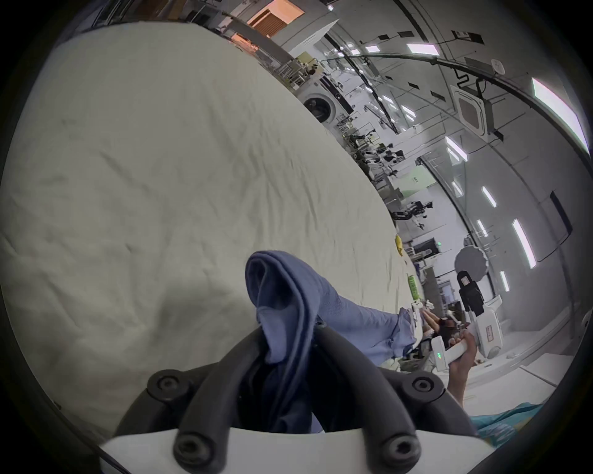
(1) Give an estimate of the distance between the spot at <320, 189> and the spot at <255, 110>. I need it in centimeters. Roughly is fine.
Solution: 24
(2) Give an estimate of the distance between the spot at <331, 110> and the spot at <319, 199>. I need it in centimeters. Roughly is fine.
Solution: 199
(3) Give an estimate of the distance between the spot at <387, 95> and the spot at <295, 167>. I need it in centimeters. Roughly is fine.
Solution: 966
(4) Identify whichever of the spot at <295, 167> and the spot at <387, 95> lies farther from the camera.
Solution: spot at <387, 95>
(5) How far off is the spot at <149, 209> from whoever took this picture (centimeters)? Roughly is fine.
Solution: 11
